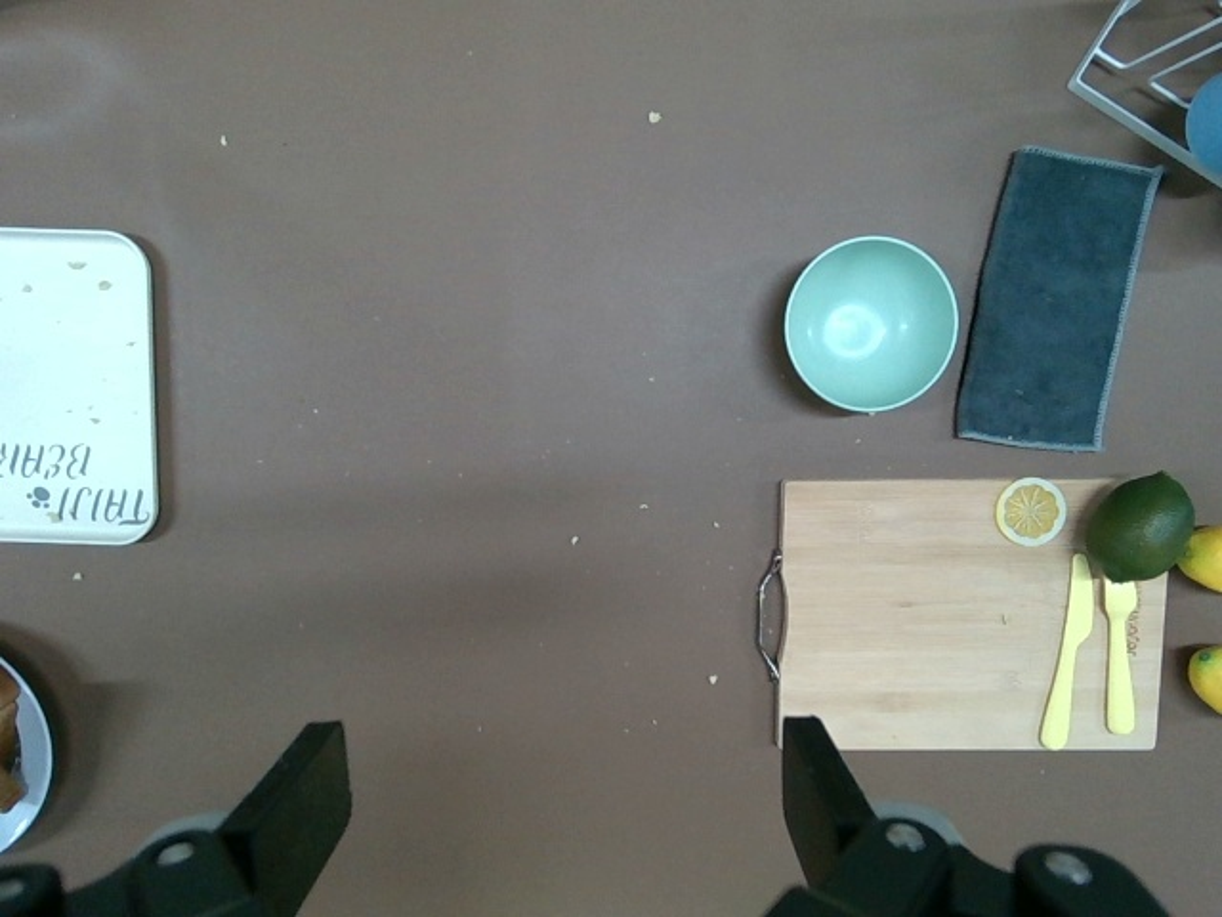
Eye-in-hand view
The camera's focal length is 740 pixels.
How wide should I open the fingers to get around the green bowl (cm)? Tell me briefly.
The breadth of the green bowl is about 13 centimeters.
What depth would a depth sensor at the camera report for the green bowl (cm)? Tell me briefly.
The green bowl has a depth from the camera of 60 centimeters.
